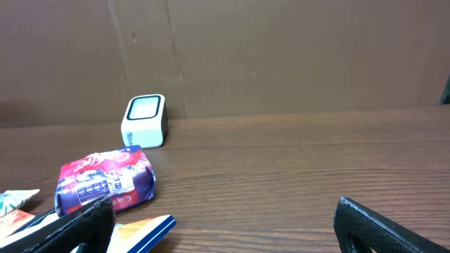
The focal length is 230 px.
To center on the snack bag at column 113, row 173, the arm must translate left.
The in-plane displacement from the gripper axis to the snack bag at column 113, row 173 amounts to 6.2in to the left and 4.9in down.
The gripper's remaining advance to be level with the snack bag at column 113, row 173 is 7.6in.
